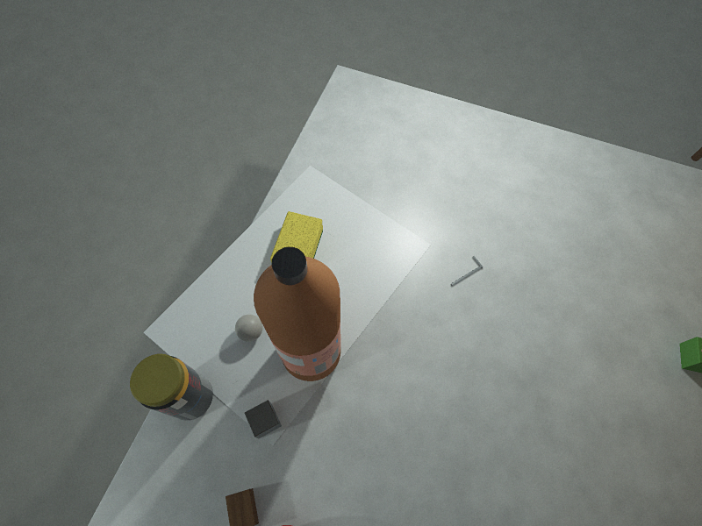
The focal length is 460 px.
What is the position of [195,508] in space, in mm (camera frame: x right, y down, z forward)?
(-200, 316, 590)

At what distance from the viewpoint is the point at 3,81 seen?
1.909 m

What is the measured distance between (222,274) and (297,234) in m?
0.136

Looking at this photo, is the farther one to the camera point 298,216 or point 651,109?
point 651,109

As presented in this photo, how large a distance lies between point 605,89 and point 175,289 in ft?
6.266

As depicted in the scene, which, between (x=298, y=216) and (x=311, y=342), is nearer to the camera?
(x=311, y=342)

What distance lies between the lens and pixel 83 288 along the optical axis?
1.530 metres

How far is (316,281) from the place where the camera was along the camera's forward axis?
0.428 m

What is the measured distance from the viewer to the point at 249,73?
1954 mm

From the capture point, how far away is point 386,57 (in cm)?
200.8

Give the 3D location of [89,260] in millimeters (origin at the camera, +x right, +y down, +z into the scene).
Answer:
(-898, -8, 1574)

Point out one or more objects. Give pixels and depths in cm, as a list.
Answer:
- ball [248,328]: 65.1 cm
- bottle [301,313]: 43.0 cm
- block [242,508]: 56.8 cm

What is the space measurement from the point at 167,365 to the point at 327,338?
191mm

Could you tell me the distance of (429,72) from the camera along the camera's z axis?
6.481 feet

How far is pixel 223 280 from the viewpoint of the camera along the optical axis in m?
0.722

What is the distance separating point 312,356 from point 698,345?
55.2 cm

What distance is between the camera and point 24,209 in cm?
165.3

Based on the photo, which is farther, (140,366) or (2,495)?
(2,495)
